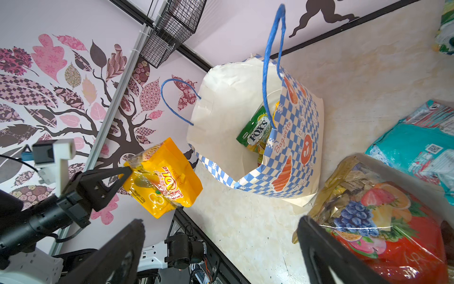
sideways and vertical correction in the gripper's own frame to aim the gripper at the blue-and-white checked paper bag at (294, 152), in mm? right 120 mm; down 52 mm
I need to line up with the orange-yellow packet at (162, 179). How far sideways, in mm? left 118 mm
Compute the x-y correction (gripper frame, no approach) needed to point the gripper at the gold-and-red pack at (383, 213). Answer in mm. right 237 mm; down 111 mm
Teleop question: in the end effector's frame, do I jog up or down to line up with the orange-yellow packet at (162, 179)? down
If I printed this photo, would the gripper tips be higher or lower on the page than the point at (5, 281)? higher
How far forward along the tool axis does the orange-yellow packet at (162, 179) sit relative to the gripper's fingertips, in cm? 18.2 cm
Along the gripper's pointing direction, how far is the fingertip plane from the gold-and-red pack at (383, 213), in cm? 10.1 cm
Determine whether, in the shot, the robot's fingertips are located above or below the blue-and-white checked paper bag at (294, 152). below
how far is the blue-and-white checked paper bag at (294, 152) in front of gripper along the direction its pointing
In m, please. 0.164 m
